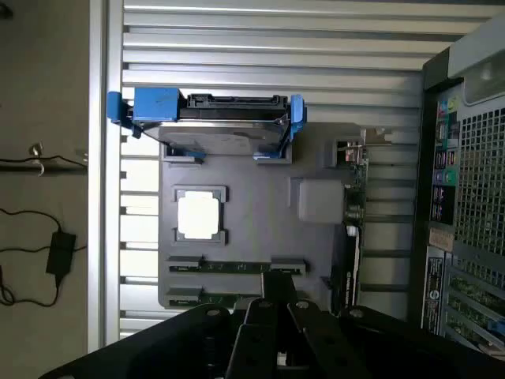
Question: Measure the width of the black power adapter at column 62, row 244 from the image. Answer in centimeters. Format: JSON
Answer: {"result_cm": 9.3}

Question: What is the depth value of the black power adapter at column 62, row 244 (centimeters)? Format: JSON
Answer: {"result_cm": 122.0}

